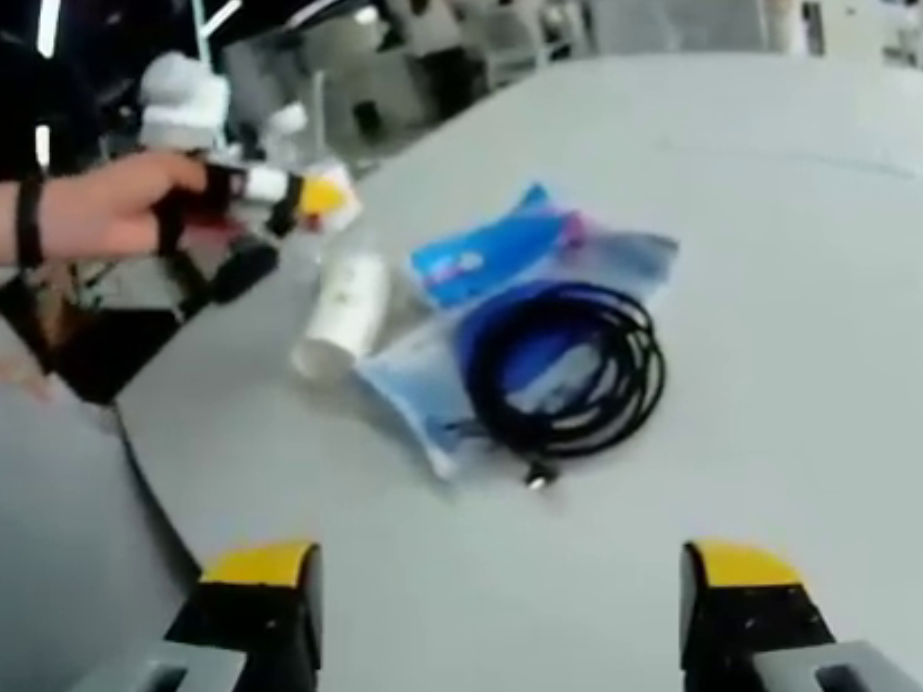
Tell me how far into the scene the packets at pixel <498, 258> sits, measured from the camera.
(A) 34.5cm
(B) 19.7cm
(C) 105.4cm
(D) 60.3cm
A
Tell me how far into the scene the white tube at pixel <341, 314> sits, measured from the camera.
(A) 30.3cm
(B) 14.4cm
A
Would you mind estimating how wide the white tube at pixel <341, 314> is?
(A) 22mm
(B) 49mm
B
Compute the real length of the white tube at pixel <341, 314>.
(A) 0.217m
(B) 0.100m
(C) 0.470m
B
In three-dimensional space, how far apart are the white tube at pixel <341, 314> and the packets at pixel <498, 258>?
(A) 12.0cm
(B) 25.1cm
A
